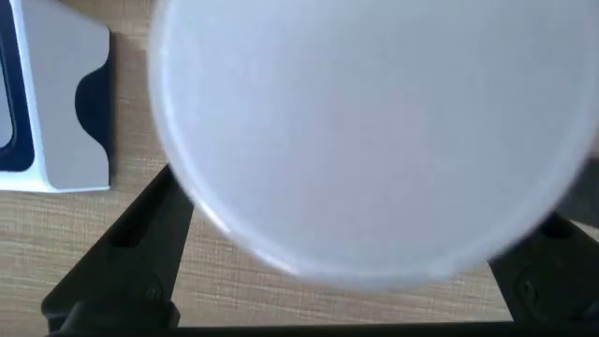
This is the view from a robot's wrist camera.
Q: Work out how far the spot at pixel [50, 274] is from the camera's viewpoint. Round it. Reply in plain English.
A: Close to 0.22 m.
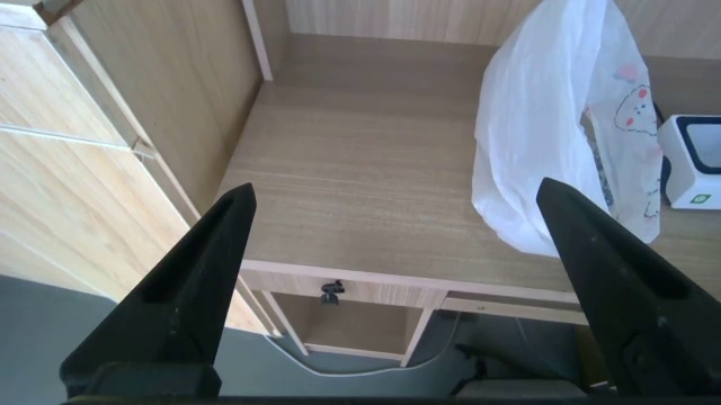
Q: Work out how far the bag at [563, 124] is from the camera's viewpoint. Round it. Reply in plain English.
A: Close to 0.35 m.
